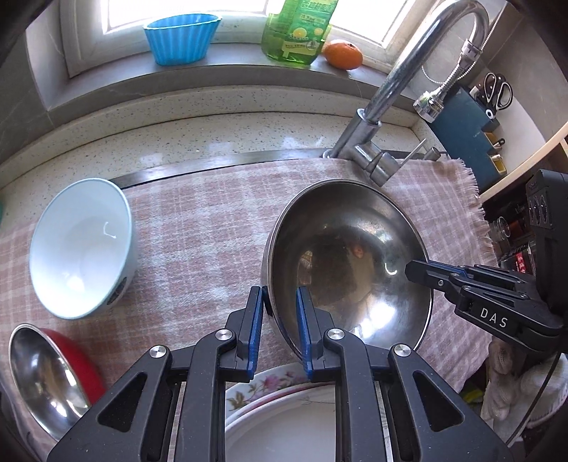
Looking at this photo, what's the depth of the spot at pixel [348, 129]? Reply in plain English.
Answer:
24.7 cm.
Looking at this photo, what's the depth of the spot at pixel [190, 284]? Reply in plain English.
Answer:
17.3 cm.
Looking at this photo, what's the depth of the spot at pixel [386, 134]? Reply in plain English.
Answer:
40.6 cm.
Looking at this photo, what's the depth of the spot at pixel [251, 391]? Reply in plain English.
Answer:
13.2 cm.
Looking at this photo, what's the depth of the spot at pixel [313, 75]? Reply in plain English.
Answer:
28.9 cm.
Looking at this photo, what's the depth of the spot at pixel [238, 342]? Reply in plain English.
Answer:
7.6 cm.
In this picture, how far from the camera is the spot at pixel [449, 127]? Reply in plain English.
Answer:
38.4 cm, roughly.
